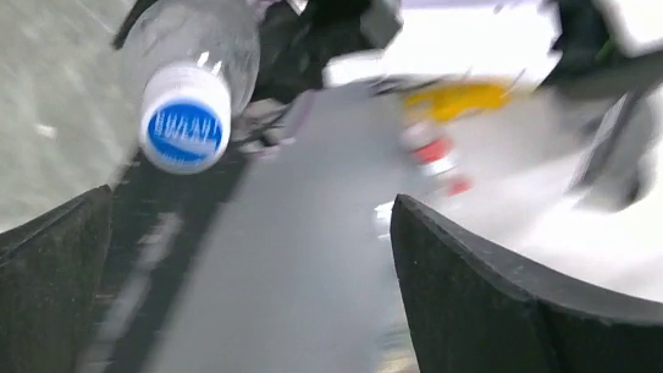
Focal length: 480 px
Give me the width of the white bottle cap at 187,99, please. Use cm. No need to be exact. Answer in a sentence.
I'd put it at 3 cm.
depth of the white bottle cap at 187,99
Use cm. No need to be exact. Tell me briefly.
15 cm from the camera.
